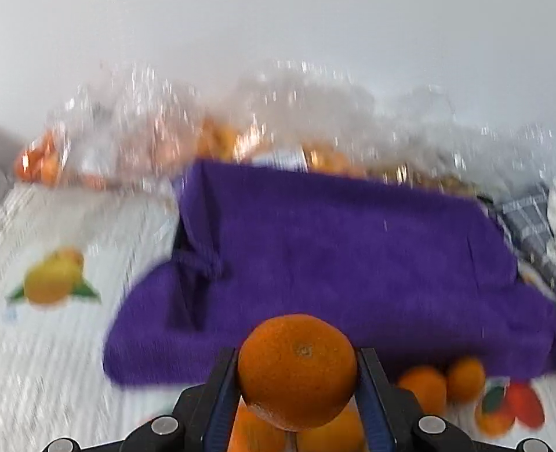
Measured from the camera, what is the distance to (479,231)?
0.36m

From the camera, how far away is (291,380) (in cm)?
9.7

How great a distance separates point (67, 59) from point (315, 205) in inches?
14.66

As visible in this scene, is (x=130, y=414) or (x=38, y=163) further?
(x=38, y=163)

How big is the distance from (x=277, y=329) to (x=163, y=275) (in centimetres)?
14.2

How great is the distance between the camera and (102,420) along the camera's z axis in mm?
179

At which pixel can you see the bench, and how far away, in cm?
(13, 386), 17.7 cm

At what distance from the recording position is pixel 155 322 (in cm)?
20.0

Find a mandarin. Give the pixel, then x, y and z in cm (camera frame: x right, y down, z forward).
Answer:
(297,372), at (0.5, 4.2, 9.8)

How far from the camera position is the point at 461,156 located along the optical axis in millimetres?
371

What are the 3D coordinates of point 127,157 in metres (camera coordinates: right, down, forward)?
(-0.151, -0.071, 0.334)

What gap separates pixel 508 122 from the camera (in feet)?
1.53

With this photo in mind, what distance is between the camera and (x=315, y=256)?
31.5 centimetres

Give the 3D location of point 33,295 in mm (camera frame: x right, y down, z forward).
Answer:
(-198, 50, 236)

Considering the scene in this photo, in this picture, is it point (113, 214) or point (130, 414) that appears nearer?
point (130, 414)

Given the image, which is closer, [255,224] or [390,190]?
[255,224]

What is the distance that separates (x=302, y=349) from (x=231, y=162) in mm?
275

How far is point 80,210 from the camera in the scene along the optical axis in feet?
1.04

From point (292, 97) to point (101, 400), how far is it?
342mm
